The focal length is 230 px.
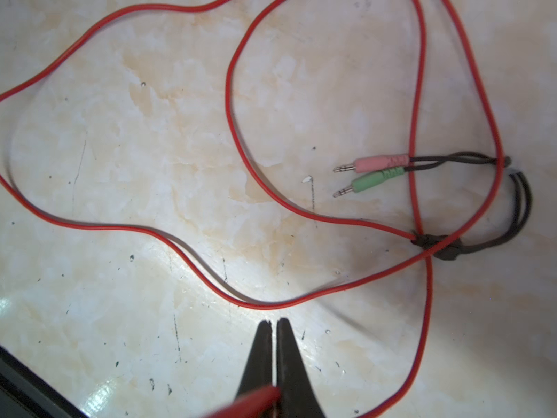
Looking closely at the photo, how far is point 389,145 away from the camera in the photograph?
6.42 inches

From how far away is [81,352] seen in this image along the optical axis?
0.185 meters

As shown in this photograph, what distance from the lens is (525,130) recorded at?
15.6 centimetres

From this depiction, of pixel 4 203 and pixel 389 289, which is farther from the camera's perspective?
pixel 4 203

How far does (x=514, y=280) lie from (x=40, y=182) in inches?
13.92

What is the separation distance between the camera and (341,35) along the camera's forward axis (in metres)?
0.163

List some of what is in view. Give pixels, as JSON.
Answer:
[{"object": "cord", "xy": [256, 400]}]

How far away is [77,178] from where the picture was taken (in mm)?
181

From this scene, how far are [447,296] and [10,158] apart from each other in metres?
0.348

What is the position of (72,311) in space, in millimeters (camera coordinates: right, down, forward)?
(-163, 75, 185)

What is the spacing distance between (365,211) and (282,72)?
0.110 m

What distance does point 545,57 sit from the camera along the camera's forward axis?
6.07 inches

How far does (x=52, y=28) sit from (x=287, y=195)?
0.229 m

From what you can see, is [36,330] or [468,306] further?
[36,330]

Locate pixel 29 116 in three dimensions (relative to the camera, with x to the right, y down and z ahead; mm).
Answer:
(-204, -71, 183)

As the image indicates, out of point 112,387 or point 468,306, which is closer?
point 468,306

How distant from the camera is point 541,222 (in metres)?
0.157

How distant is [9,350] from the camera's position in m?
0.190
